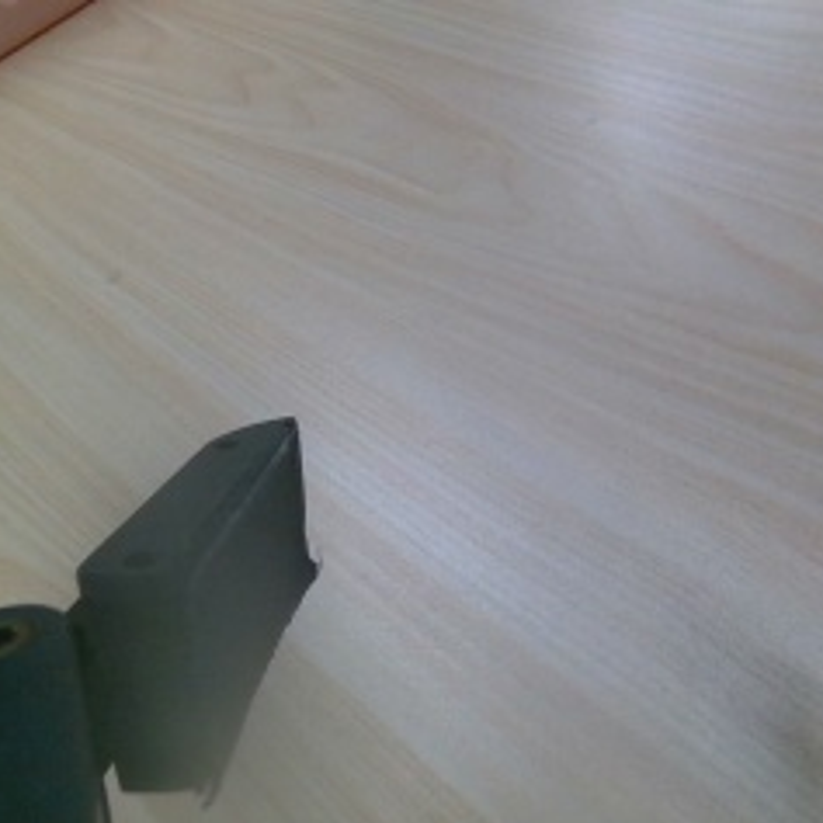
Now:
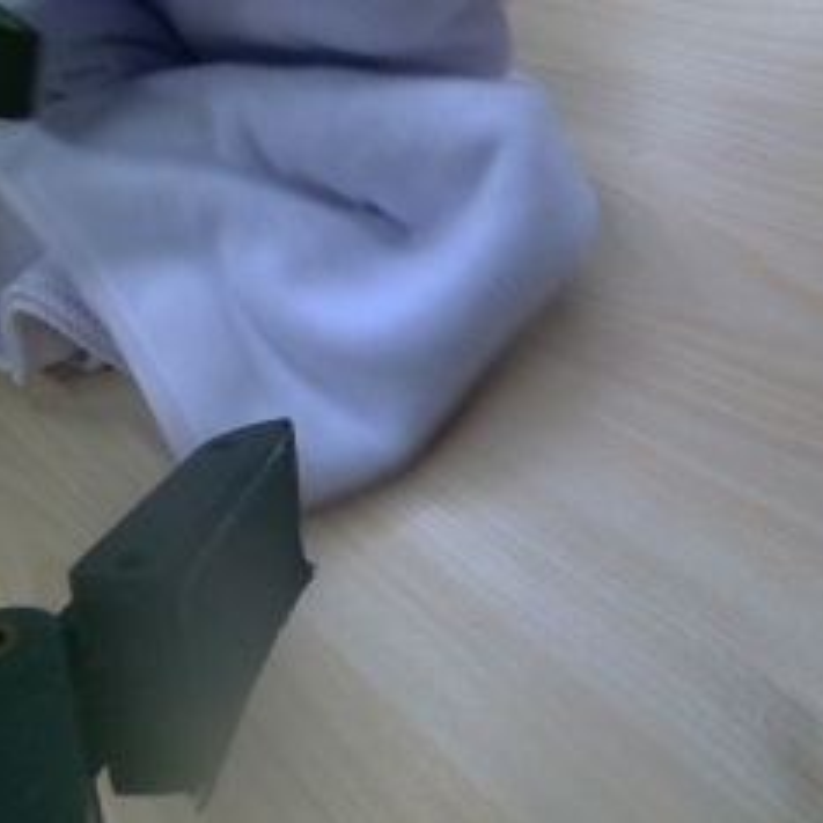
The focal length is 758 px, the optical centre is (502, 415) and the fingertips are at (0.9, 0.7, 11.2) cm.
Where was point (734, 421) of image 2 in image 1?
[695, 392]
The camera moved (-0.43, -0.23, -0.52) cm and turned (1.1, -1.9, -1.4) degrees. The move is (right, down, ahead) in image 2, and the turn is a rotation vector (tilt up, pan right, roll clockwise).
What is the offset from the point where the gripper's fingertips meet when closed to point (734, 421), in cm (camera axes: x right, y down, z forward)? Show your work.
Same point in image 1: (695, 392)
Lens distortion: small
With the camera's turn undone = (695, 392) rotated by (-1.1, 1.9, 1.4) degrees = (722, 411)
Shift in x = 722 − 734 = -12 px
Pixels from centre = 722 − 502 = 220 px
Depth = (focal length × move right − pixels from centre × move ahead) / shift = (758 × (-0.43) − 220 × (-0.52)) / (-12) = (-325.94 − (-114.4)) / (-12) = -211.54 / (-12) = 17.6 cm
Right of the camera = (x − centre x) × depth / focal length = (734 − 502) × 17.6 / 758 = 5.4 cm
Down from the camera = (y − centre y) × depth / focal length = (421 − 415) × 17.6 / 758 = 0.1 cm
Offset = (right, down, depth) − fingertips = (5.4, 0.1, 17.6) − (0.9, 0.7, 11.2) = (4.5, -0.6, 6.4) cm
Would the fingertips close on that exact spot? no
